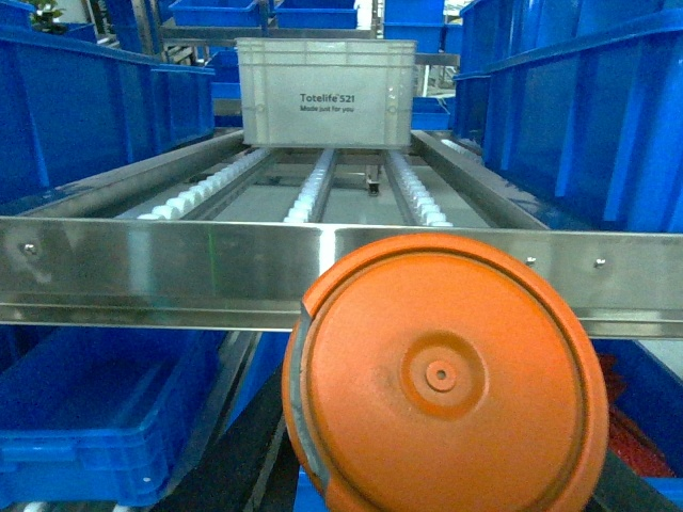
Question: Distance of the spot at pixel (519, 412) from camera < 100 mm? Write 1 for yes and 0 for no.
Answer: 1

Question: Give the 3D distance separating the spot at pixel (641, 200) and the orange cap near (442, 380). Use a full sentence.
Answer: The vector from the spot at pixel (641, 200) to the orange cap near (442, 380) has a length of 36.1 cm.

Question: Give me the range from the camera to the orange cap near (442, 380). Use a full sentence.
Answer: Measured from the camera, the orange cap near (442, 380) is 6.4 cm away.

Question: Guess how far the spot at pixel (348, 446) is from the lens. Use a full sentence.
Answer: In this image, the depth of the spot at pixel (348, 446) is roughly 6.3 cm.

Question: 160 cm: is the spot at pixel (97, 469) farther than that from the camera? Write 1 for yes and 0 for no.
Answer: 0

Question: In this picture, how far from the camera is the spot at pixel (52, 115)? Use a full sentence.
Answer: The estimated depth of the spot at pixel (52, 115) from the camera is 48.9 cm.

